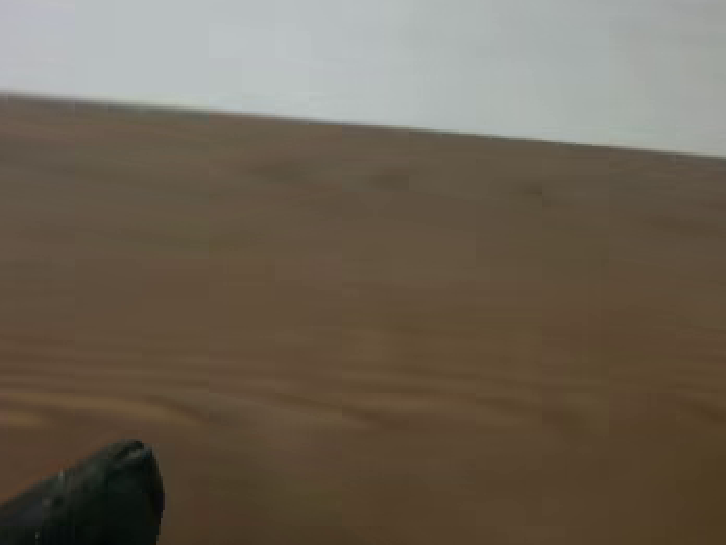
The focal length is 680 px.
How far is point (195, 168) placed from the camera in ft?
1.676

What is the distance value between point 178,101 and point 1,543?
55.9 centimetres

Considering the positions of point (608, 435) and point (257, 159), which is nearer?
point (608, 435)

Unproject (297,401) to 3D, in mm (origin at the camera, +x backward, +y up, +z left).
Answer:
(-335, -61, 29)

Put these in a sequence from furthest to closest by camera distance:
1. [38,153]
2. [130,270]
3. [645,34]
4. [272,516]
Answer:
[645,34] > [38,153] > [130,270] > [272,516]

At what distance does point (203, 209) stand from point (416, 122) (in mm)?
223

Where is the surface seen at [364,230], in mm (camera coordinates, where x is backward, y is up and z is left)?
(-462, 28, -2)

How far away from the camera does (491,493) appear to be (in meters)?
0.298

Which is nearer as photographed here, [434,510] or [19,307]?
[434,510]

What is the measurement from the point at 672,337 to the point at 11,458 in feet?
1.128

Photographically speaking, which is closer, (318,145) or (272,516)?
(272,516)

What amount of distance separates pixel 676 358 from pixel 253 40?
40.7 cm

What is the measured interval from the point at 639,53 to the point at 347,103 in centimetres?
26.5

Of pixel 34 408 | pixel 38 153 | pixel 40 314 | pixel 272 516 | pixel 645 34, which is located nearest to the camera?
pixel 272 516

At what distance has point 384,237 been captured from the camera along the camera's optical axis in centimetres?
46.0

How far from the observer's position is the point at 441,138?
59.9 centimetres

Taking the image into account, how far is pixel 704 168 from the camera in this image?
612 millimetres

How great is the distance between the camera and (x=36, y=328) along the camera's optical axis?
0.364 m

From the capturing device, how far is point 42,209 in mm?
451

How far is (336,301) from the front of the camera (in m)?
0.399

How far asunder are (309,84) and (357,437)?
0.355 meters

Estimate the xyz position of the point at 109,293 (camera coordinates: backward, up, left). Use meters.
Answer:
(-0.391, -0.010, 0.133)

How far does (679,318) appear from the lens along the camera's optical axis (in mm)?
412
